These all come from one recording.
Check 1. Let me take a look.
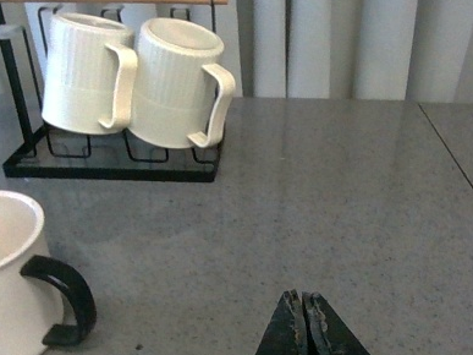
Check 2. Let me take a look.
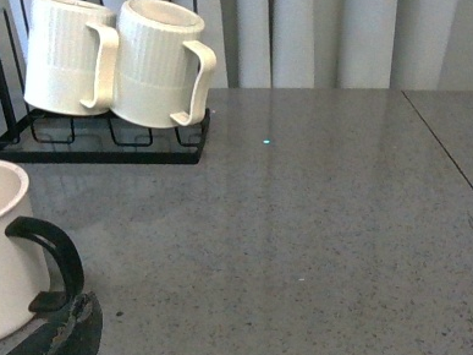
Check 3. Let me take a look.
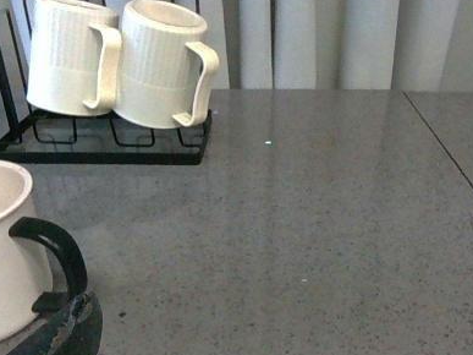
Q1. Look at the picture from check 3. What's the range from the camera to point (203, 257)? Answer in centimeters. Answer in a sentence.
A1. The camera depth at point (203, 257) is 37.4 cm.

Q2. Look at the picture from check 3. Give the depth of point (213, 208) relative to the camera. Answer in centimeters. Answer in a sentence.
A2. Along the camera's viewing axis, point (213, 208) is 43.9 cm out.

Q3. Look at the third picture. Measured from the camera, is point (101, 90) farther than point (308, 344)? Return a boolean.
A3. true

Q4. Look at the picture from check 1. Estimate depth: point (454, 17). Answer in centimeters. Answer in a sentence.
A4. Along the camera's viewing axis, point (454, 17) is 67.2 cm out.

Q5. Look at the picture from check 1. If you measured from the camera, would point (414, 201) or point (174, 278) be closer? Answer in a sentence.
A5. Of point (174, 278) and point (414, 201), the one nearer the lens is point (174, 278).

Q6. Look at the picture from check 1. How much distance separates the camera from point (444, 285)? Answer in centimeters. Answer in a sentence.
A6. The z-distance from the camera to point (444, 285) is 37.1 cm.

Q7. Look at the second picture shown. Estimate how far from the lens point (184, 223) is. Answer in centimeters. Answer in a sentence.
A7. The camera sees point (184, 223) at a depth of 41.6 cm.

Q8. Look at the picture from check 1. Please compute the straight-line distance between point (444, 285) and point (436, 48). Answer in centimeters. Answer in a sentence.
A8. In the real scene, point (444, 285) and point (436, 48) are separated by 44.2 cm, point to point.

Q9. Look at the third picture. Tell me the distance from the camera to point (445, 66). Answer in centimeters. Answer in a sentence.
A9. Point (445, 66) is at a depth of 73.2 cm.

